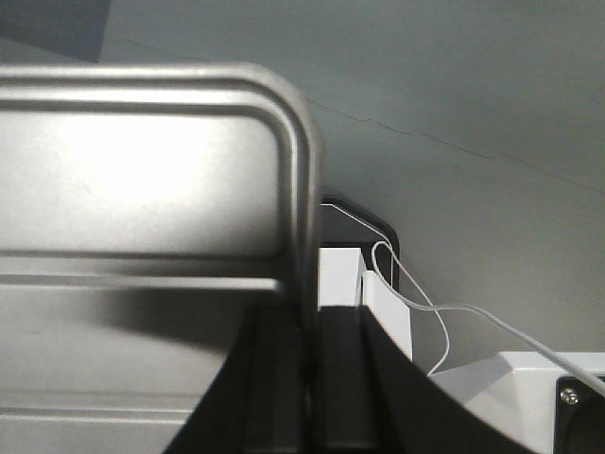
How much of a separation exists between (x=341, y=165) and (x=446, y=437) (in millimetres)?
996

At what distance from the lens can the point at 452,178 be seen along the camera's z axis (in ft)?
3.305

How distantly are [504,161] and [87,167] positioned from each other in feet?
3.306

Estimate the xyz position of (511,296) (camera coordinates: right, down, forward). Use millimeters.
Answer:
(464, 188, 1041)

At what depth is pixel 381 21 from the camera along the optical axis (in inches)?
38.91

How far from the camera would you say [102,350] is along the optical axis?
13.3cm

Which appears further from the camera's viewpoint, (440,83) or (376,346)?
(440,83)

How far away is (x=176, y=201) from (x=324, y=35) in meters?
0.964

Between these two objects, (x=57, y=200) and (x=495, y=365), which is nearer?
(x=57, y=200)

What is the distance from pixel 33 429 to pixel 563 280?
3.709ft

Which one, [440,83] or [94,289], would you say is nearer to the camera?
[94,289]

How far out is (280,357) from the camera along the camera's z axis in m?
0.096

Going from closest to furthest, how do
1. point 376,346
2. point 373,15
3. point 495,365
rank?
1. point 376,346
2. point 495,365
3. point 373,15

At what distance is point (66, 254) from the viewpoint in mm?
128

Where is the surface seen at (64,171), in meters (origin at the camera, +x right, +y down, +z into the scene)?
(-0.062, -0.011, 0.123)

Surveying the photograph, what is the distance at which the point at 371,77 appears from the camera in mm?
1001

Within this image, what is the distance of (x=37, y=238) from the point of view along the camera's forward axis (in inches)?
5.02

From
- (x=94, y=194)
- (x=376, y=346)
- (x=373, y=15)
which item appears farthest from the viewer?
(x=373, y=15)

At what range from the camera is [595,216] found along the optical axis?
3.356ft

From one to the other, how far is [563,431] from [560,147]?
2.740 ft

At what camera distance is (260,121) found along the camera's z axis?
0.116 m

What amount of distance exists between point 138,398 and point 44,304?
3.9 centimetres

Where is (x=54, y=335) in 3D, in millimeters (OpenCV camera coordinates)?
(-70, 35, 133)
